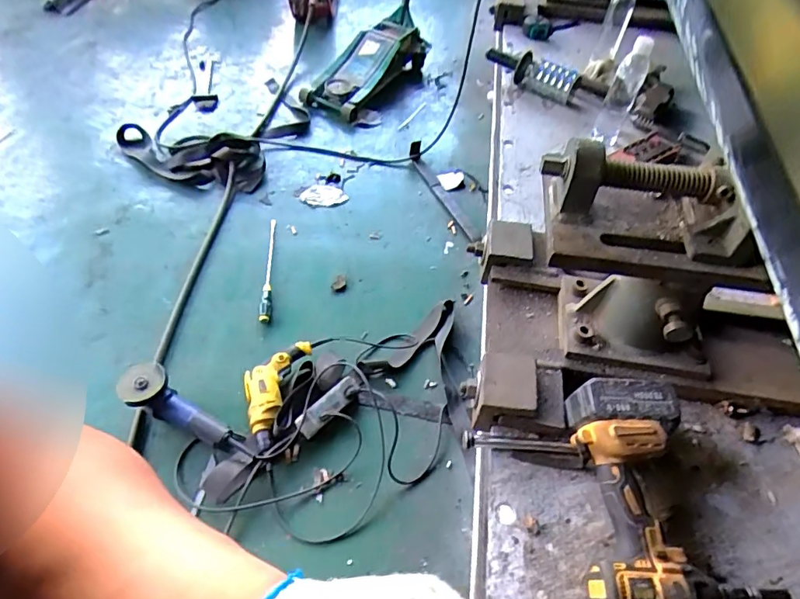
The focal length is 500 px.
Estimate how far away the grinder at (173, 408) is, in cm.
113.3
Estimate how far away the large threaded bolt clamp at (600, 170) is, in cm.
52.3
